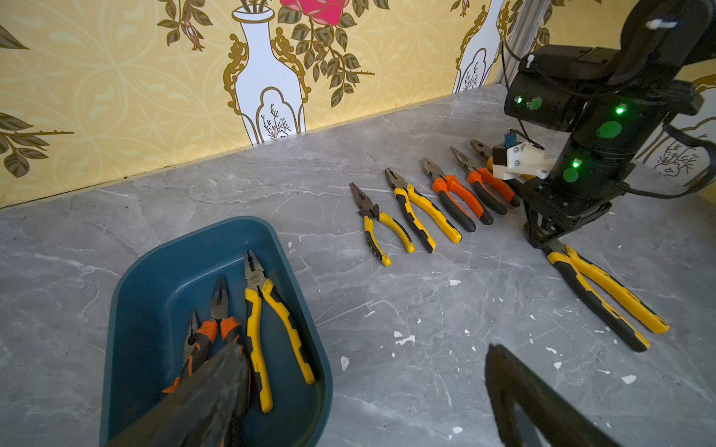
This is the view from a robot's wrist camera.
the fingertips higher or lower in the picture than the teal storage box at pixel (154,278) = lower
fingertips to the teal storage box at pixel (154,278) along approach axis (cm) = 16.4
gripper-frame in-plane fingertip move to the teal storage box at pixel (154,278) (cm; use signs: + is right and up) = [-23.7, -10.2]
